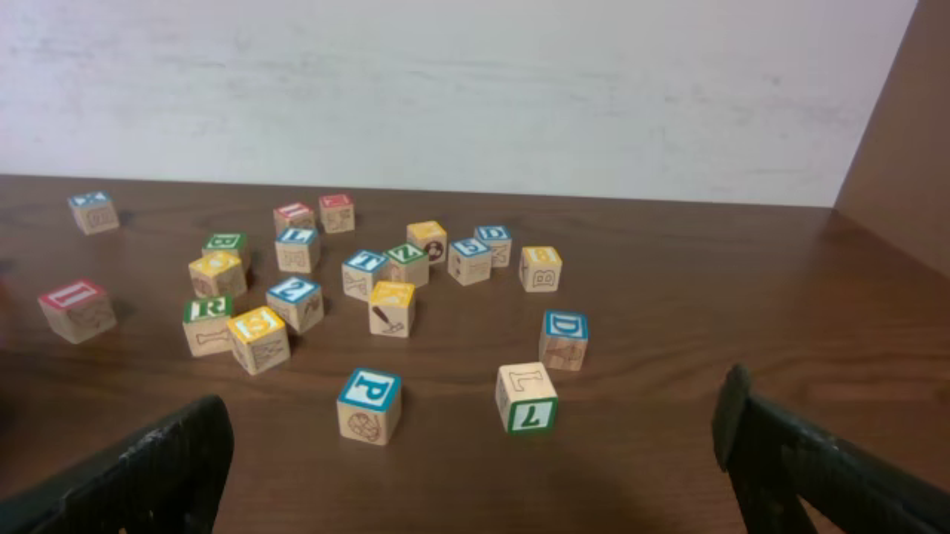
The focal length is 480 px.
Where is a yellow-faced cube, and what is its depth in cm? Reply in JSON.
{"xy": [259, 328], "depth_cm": 32.0}
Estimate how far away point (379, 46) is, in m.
0.535
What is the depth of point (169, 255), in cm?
45.4
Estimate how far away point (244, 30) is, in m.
0.518
